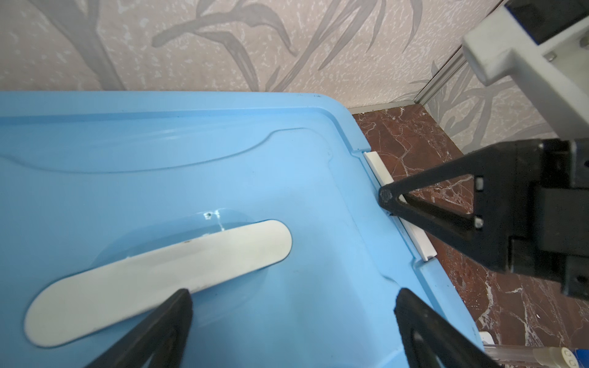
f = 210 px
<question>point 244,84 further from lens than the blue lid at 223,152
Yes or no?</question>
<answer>yes</answer>
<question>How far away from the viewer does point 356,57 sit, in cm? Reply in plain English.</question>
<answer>Point 356,57 is at a depth of 43.7 cm.</answer>
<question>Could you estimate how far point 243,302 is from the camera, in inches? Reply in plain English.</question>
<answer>In camera coordinates, point 243,302 has a depth of 4.3 in.</answer>
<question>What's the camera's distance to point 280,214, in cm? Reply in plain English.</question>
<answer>Relative to the camera, point 280,214 sits at a depth of 13.6 cm.</answer>
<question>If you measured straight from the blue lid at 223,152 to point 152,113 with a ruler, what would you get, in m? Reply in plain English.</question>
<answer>The Euclidean distance from the blue lid at 223,152 to point 152,113 measures 0.050 m.</answer>
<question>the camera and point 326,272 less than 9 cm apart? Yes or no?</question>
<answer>no</answer>
